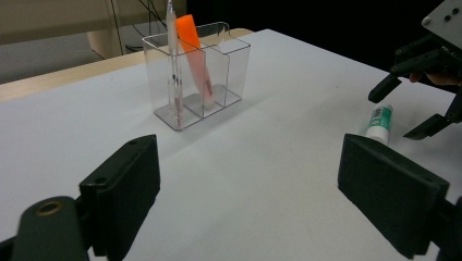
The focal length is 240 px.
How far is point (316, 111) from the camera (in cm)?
36.8
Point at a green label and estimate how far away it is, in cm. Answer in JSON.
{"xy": [380, 119], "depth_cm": 32.0}
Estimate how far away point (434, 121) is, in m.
0.26
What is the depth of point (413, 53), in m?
0.29
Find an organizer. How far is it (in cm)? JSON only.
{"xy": [213, 63], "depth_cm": 27.9}
